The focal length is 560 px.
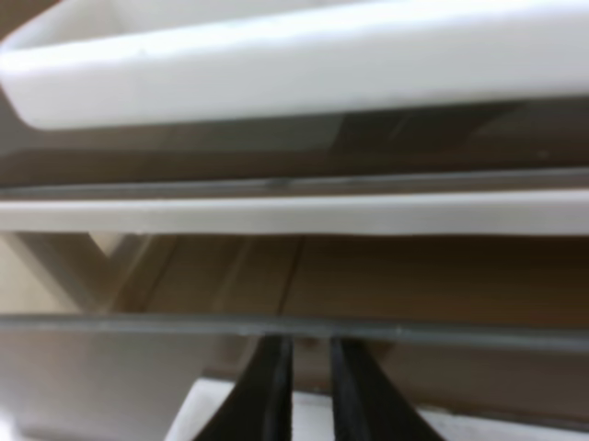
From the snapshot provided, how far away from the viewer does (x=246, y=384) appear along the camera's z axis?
95 millimetres

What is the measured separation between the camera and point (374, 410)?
86 millimetres

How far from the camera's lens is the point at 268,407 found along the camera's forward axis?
0.087 metres

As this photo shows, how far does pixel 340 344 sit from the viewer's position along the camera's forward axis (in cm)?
10.9

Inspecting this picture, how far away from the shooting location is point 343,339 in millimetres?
114

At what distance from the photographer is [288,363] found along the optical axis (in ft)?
0.345

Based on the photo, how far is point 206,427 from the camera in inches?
3.27

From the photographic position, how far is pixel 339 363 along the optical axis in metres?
0.104
